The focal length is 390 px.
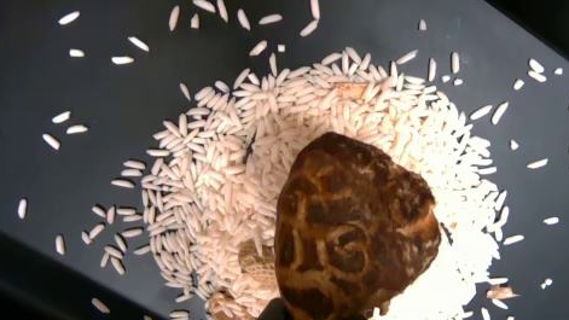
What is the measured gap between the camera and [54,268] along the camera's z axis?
0.461ft

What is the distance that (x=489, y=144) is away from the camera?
11.8 cm

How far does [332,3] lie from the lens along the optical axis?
114mm

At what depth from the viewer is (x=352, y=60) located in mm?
116

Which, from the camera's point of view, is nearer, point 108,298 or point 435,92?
point 435,92

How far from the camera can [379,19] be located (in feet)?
0.374

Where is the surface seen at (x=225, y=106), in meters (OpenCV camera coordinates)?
(-0.018, -0.016, 0.122)

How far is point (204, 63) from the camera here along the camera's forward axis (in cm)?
12.1

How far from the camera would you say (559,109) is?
11.5 cm

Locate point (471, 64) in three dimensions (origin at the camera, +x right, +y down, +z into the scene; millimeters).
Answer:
(56, -28, 114)

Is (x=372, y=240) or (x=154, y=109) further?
(x=154, y=109)

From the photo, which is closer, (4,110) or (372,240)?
(372,240)

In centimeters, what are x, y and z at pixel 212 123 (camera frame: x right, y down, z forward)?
(-2.2, -1.1, 12.3)

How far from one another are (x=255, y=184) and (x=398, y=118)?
0.048 meters

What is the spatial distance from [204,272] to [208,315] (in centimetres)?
1.8

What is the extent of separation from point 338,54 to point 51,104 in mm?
90

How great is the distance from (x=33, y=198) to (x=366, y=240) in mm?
116

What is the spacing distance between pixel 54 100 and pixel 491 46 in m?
0.134

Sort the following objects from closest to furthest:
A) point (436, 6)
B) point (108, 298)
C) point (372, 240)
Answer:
point (372, 240), point (436, 6), point (108, 298)

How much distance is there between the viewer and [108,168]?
131 mm

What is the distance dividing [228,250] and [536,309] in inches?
4.32

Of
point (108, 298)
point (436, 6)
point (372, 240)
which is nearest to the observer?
point (372, 240)

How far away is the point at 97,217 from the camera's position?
0.135 meters
